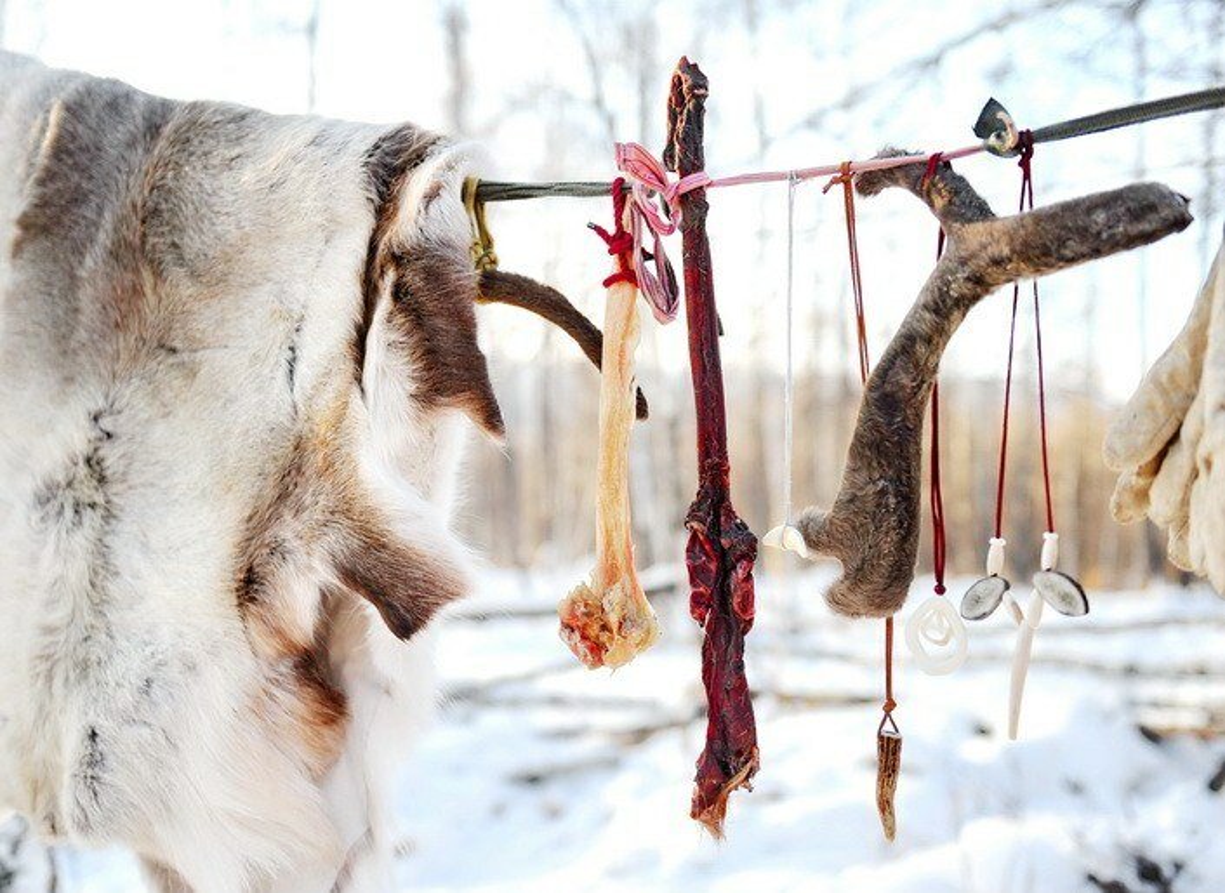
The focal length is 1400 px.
<question>How far are the red dried meat at <711, 508> and the rope line at <883, 164> from each other (centimeters)? Reply in plain English.</question>
<answer>The red dried meat at <711, 508> and the rope line at <883, 164> sit about 21.6 cm from each other.</answer>
<question>What depth does the camera see the antler at <923, 341> at (centimeters)? Reply in plain English.</question>
<answer>The scene depth at the antler at <923, 341> is 74.9 cm.</answer>
<question>distance from camera to the rope line at <883, 164> (centimeters)? Reply in plain English.</question>
<answer>The rope line at <883, 164> is at a depth of 78.5 cm.</answer>
